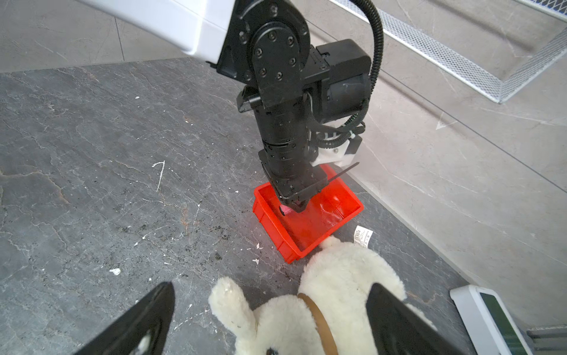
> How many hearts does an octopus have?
An octopus has three hearts.
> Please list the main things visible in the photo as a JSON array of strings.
["robot arm", "red tray", "white plush toy", "gripper fingers", "grey floor", "light grey wall", "metal mesh panel", "white device with a dark panel"]
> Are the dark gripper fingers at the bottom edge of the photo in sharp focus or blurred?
The dark gripper fingers at the bottom edge appear blurred.
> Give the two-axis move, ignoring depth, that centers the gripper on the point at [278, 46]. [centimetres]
Adjust 0.5cm right and 10.0cm up.
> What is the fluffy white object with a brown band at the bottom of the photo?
It appears to be a plush stuffed animal.
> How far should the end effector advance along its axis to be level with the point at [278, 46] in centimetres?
9.8cm.
